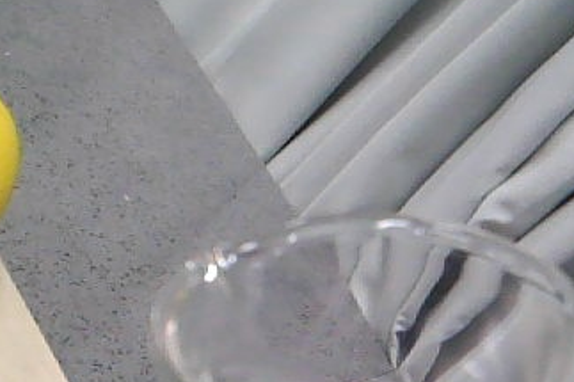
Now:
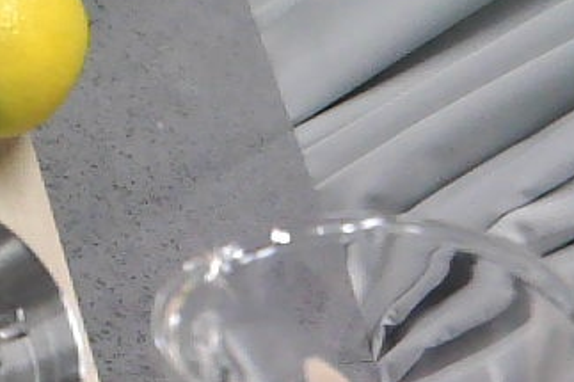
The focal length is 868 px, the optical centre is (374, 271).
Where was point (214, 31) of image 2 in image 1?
[164, 92]
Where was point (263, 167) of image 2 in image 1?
[243, 211]
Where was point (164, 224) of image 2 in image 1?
[151, 291]
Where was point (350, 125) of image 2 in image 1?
[319, 148]
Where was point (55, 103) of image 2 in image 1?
[0, 206]
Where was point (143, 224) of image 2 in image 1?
[130, 297]
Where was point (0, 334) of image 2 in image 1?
out of view
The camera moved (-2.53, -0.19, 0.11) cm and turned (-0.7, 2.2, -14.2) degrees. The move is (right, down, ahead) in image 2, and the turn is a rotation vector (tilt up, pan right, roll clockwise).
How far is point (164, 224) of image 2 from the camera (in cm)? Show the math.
In image 1: (151, 291)
Lens distortion: small
With the camera's turn undone = (151, 291) rotated by (0.7, -2.2, 14.2) degrees = (119, 221)
Parallax in x = 119 - 164 = -45 px
Pixels from centre = 119 - 374 = -255 px
Depth = (focal length * move right - pixels from centre * move ahead) / parallax = (868 * (-2.53) - (-255) * 0.11) / (-45) = (-2196.04 - (-28.05)) / (-45) = -2167.99 / (-45) = 48.2 cm
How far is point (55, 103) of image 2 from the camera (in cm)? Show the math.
In image 1: (0, 206)
Lens distortion: small
With the camera's turn undone = (0, 206) rotated by (0.7, -2.2, 14.2) degrees = (-11, 99)
Parallax in x = -11 - 55 = -66 px
Pixels from centre = -11 - 374 = -385 px
Depth = (focal length * move right - pixels from centre * move ahead) / parallax = (868 * (-2.53) - (-385) * 0.11) / (-66) = (-2196.04 - (-42.35)) / (-66) = -2153.69 / (-66) = 32.6 cm
